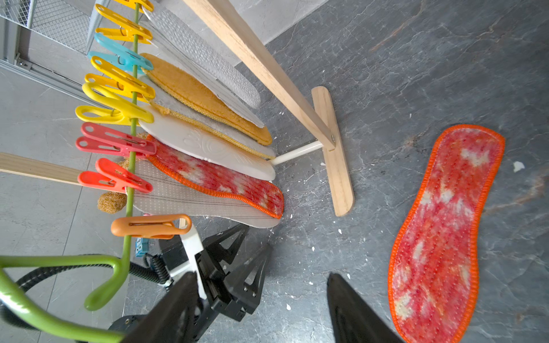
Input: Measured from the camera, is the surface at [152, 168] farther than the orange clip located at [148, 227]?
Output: yes
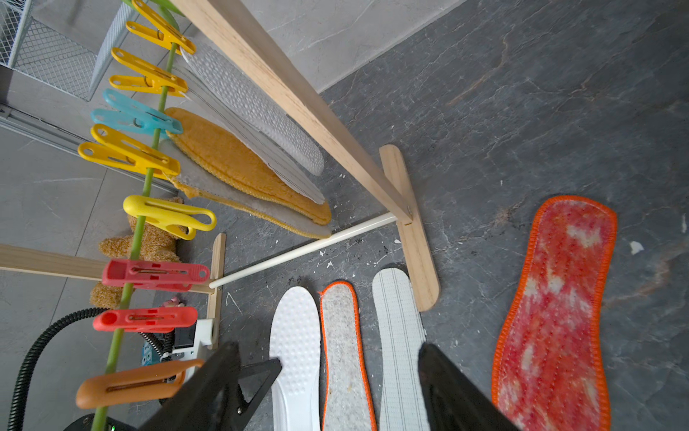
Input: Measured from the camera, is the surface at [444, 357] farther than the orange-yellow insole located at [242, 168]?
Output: no
